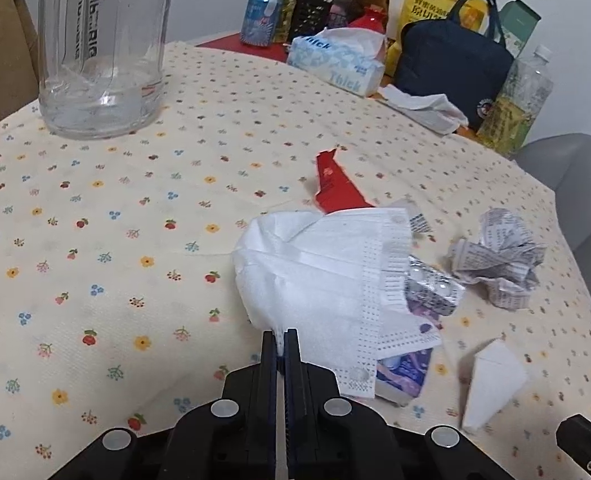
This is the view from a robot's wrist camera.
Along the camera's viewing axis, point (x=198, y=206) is 9 inches out.
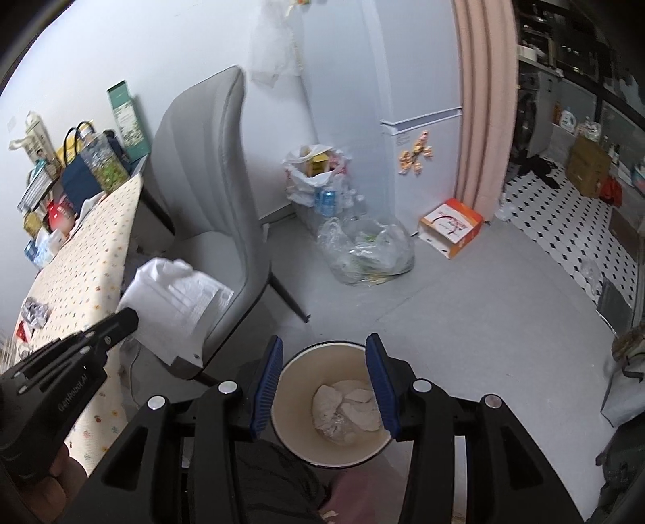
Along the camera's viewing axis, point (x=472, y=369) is 28 inches out.
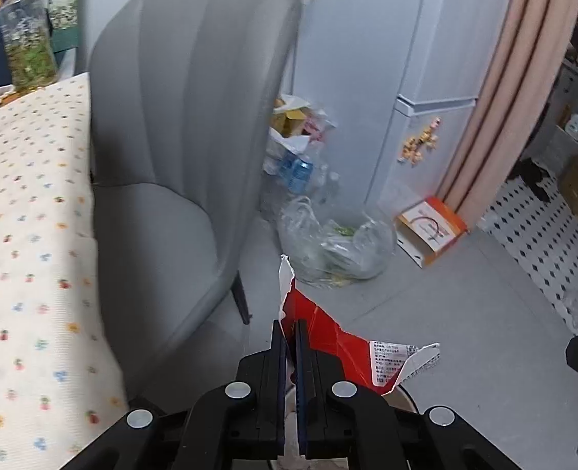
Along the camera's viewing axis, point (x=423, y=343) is 36 inches out.
